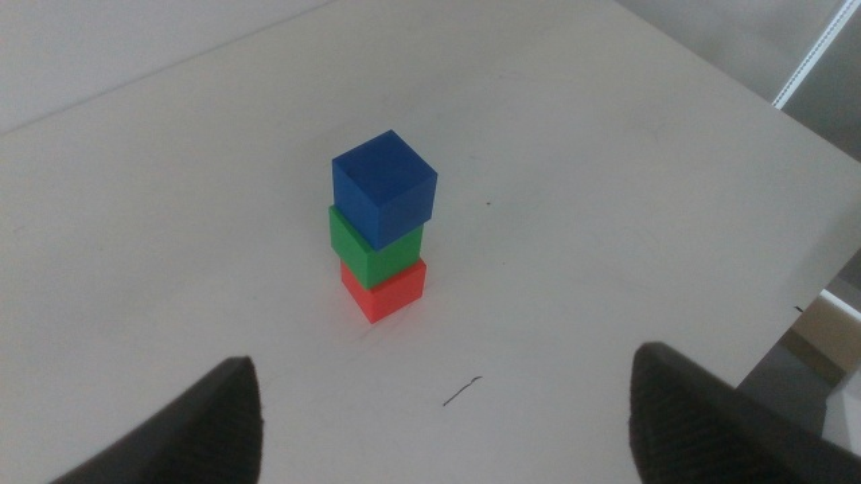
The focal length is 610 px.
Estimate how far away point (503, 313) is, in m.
0.53
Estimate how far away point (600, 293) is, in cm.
54.5
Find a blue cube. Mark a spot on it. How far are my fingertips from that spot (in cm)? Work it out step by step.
Where the fingertips would meet: pixel (450, 401), depth ≈ 11.9 cm
Blue cube: pixel (384, 176), depth ≈ 40.3 cm
Forward = object depth − fingertip depth = 40.3 − 11.9 = 28.4 cm
Right of the fingertips ≈ -3.4 cm
Down from the fingertips ≈ -7.5 cm
Distance = √(forward² + right² + down²) = √(28.4² + (-3.4)² + (-7.5)²) = 29.6 cm
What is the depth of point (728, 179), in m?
0.64
